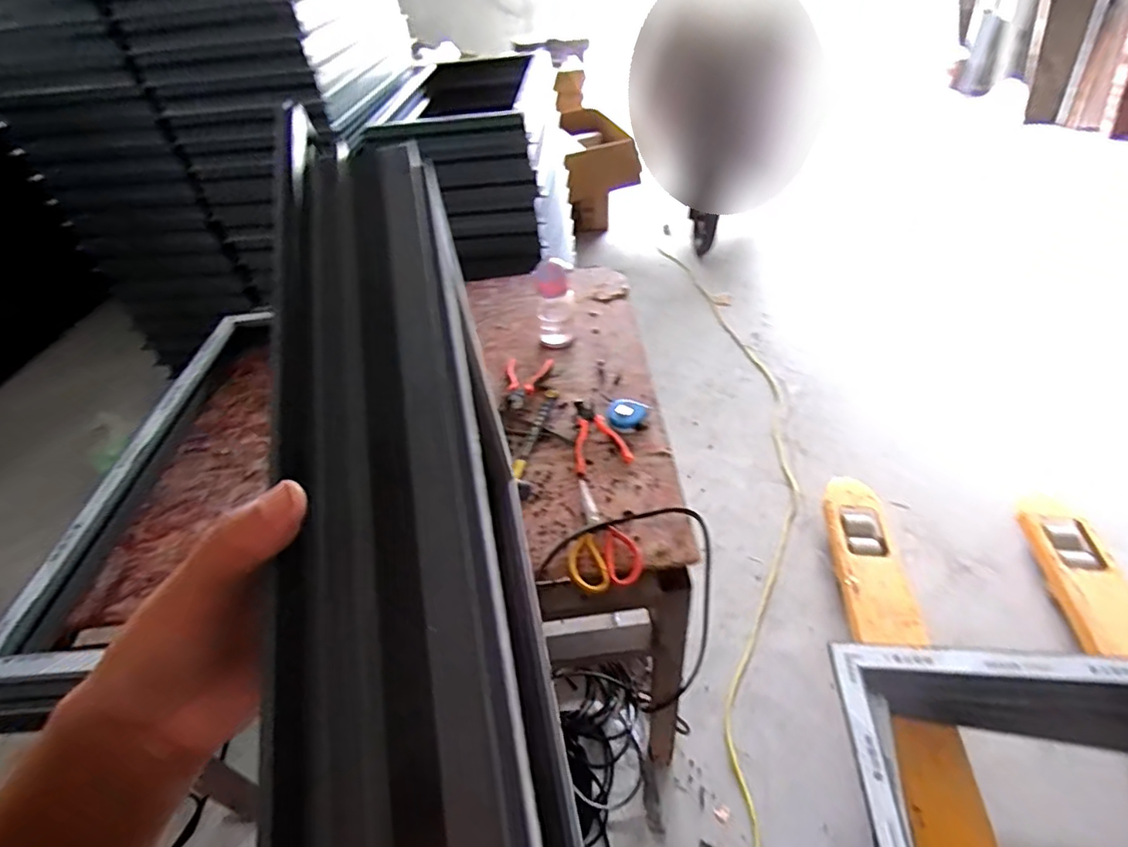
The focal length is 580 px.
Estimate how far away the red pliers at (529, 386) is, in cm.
116.6
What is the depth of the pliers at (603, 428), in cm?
105.6
